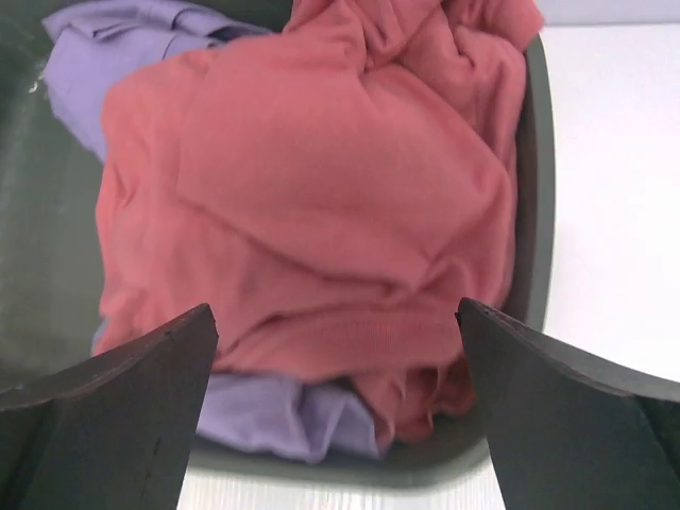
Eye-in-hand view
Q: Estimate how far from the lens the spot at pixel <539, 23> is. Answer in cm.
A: 20.1 cm
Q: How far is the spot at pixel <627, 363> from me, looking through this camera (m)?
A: 0.237 m
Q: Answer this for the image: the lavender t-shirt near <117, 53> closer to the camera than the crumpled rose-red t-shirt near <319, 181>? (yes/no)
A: no
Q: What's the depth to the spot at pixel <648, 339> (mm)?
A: 237 mm
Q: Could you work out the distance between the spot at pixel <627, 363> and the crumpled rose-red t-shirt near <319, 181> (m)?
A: 0.207 m
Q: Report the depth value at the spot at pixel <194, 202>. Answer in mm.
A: 181 mm
